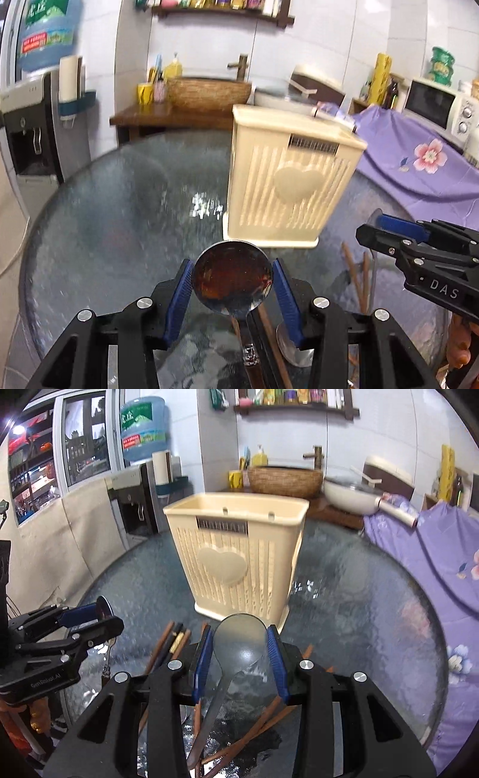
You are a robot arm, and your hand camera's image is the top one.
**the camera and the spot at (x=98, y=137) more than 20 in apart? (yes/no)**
yes

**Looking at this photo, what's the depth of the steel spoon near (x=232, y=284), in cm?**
11.2 cm

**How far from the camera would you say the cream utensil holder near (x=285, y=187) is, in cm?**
21.5 cm

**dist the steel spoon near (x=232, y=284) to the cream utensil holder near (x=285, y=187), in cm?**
12.9 cm

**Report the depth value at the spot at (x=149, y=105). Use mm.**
906 mm

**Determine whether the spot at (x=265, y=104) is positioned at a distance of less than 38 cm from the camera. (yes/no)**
no

